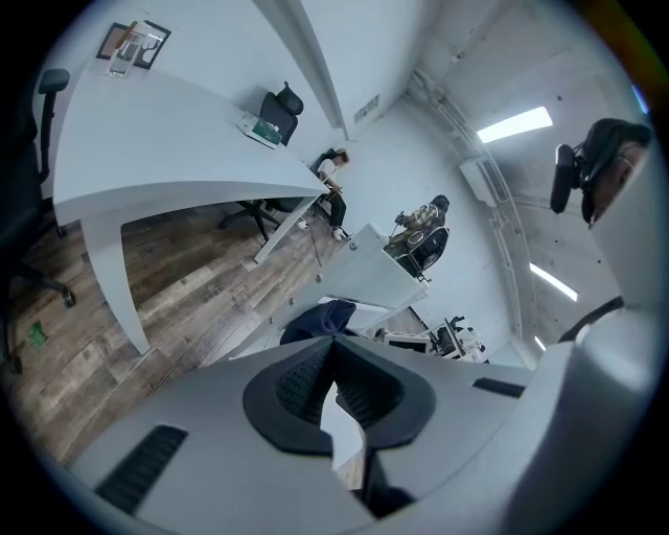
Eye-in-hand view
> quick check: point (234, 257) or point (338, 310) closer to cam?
Point (338, 310)
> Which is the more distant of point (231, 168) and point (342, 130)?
Point (342, 130)
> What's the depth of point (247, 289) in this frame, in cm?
90.6 cm
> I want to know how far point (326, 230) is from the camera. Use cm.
272.2 cm
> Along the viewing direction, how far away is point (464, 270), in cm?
307.1 cm
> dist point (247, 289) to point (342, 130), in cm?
281.3 cm
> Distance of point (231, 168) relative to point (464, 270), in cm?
435.3 cm
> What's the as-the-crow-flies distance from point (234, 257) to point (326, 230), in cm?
191.8 cm
